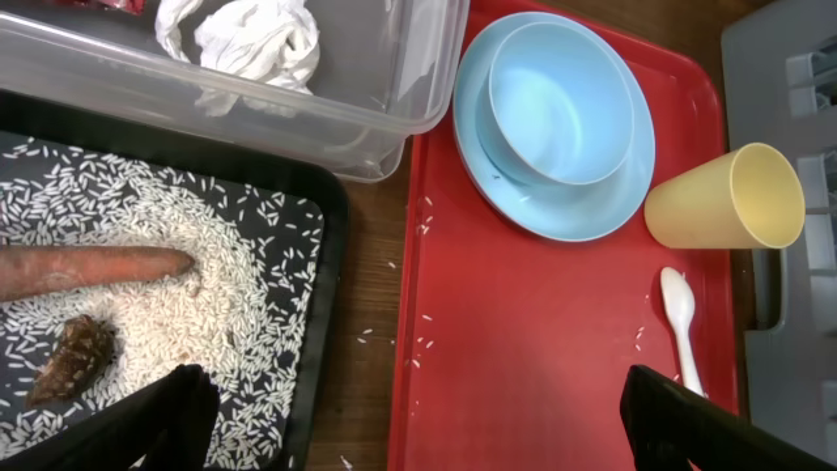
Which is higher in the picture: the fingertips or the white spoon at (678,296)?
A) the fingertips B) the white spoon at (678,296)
B)
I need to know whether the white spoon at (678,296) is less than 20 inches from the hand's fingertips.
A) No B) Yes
B)
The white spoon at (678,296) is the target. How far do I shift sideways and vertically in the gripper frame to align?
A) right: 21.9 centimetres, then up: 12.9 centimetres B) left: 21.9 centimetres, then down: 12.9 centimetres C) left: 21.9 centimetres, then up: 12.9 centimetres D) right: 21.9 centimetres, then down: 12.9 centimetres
D)
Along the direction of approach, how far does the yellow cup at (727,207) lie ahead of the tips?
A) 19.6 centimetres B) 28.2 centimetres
A)
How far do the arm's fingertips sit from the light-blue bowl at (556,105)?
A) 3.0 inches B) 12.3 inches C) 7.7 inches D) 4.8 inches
B)
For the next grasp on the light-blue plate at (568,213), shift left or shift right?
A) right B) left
A)
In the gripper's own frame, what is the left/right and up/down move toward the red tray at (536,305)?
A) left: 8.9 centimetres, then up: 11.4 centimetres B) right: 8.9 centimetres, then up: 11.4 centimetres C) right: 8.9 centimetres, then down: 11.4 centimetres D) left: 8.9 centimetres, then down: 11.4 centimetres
C)
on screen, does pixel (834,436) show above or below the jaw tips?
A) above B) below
B)
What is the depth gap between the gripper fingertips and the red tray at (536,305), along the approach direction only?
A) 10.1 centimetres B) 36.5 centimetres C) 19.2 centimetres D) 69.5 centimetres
C)
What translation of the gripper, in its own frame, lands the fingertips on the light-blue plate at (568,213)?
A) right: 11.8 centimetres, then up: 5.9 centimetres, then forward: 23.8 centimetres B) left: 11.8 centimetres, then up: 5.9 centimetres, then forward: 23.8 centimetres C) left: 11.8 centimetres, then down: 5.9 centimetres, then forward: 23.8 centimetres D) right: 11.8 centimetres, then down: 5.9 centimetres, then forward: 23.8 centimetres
D)
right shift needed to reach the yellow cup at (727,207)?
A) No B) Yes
B)
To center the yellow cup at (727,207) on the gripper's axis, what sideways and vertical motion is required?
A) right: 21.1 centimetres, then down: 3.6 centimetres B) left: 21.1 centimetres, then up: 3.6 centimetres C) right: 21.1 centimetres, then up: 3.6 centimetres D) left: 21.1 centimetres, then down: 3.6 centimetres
A)
